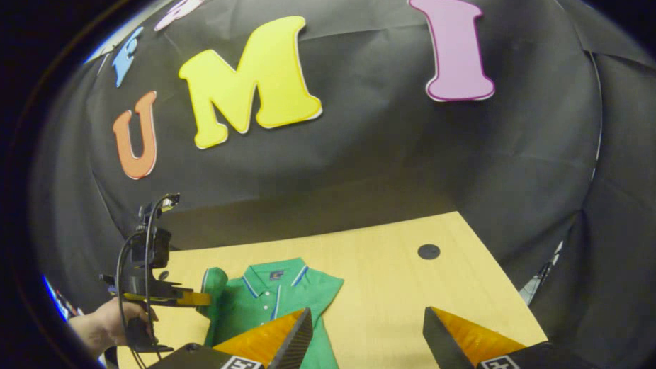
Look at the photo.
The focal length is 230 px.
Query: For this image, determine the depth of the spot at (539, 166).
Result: 16 in
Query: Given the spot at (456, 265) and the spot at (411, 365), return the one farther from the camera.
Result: the spot at (456, 265)
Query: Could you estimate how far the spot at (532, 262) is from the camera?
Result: 19 in
